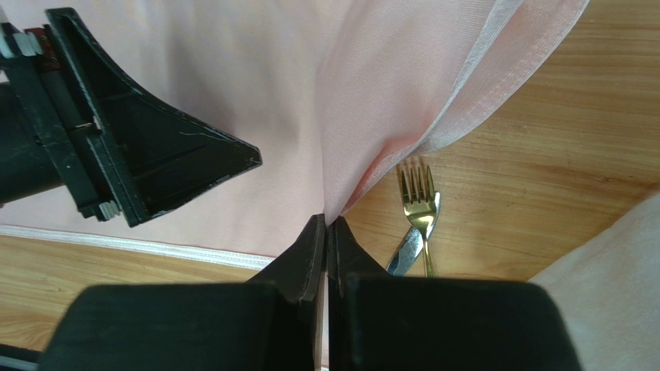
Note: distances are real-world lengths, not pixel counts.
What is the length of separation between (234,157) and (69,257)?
24.0 cm

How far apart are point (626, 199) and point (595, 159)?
1.46 inches

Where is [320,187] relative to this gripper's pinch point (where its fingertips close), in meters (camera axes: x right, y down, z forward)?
(-0.003, -0.014, 0.117)

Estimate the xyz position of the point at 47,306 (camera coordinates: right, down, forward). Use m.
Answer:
(-0.287, 0.126, 0.339)

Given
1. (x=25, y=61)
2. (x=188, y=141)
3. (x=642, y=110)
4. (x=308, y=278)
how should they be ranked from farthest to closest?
(x=642, y=110) → (x=188, y=141) → (x=25, y=61) → (x=308, y=278)

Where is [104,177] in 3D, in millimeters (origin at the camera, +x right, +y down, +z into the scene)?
(-109, -3, 162)

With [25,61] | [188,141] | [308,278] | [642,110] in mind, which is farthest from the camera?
[642,110]

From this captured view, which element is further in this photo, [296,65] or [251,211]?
[251,211]

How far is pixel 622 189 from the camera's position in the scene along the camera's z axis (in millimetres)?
234

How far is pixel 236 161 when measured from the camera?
0.208 metres

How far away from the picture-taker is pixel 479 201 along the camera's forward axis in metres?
0.251

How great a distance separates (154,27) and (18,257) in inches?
10.71

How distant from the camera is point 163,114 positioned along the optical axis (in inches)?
6.95

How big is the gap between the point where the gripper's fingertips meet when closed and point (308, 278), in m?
0.070

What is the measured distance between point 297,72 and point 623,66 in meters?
0.219

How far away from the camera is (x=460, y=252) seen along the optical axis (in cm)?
26.2

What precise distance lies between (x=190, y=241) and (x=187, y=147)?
0.448ft

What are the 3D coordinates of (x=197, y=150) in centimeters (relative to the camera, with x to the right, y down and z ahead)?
(-7.4, -1.9, 19.2)

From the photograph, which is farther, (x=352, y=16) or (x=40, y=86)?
(x=352, y=16)

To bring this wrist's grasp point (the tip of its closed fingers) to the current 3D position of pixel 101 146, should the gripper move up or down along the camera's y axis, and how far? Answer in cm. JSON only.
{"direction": "up", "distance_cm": 3.5}

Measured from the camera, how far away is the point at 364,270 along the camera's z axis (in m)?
0.085

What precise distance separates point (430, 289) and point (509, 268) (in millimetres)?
268

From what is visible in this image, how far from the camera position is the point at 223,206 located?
0.284 meters

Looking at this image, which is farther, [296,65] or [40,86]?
[296,65]

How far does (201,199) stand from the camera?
285 mm

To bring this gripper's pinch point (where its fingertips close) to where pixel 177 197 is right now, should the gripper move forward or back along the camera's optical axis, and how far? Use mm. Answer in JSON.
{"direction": "forward", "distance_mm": 35}

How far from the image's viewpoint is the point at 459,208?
0.254m
